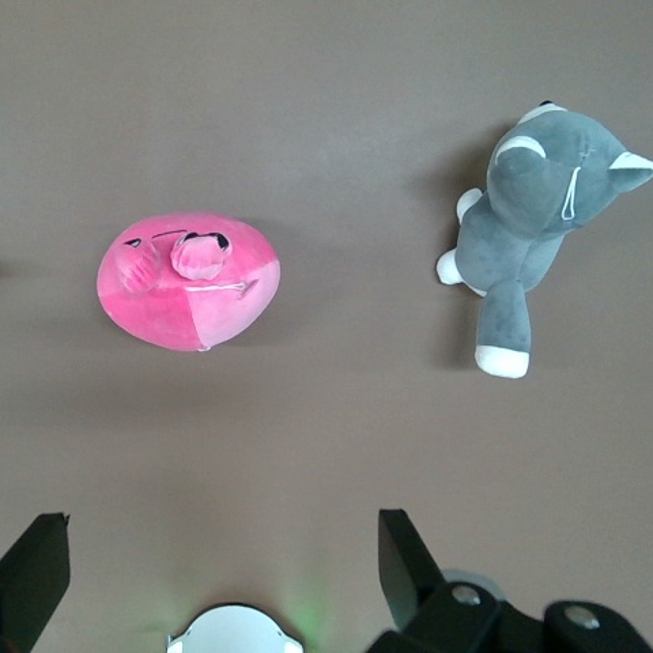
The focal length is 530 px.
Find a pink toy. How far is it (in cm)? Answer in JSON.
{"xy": [188, 279], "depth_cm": 48.1}
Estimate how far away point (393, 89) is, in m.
0.589
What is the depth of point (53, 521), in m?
0.146
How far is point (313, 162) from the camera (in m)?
0.608
